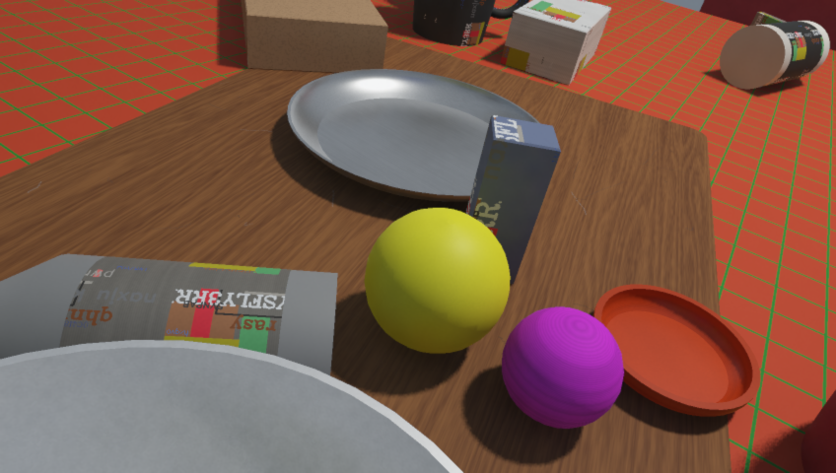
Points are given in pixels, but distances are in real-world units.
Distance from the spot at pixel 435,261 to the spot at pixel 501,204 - 6.2 centimetres
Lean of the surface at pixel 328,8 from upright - 90 deg
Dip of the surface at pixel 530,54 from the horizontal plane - 90 deg
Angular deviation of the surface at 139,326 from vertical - 59 deg
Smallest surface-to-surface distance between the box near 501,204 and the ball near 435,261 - 1.2 centimetres
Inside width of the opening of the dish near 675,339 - 6.3 centimetres
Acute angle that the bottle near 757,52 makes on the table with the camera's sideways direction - 36 deg
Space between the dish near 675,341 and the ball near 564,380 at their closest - 1.1 centimetres
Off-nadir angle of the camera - 53 deg
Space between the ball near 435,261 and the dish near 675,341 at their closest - 4.5 centimetres
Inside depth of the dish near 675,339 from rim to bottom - 1.0 centimetres
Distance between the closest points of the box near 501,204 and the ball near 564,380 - 4.5 centimetres
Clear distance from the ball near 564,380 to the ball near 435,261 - 0.6 centimetres
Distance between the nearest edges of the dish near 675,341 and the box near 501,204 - 3.8 centimetres
